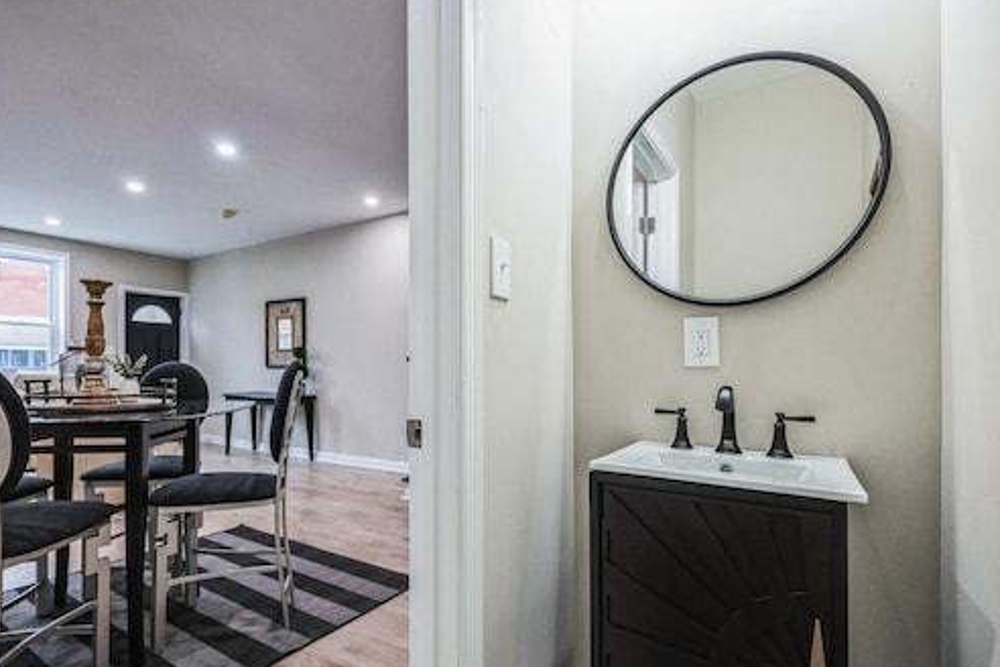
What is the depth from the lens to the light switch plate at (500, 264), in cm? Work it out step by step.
Edge pixels: (500, 237), (501, 301)
Physical span across the view ≈ 14.0 cm
Span in pixels = √((501 - 500)² + (301 - 237)²) = 64 px
Focal length ≈ 510 px
Distance = focal length · physical span / span in pixels = 510 · 14.0 / 64 = 111.6 cm
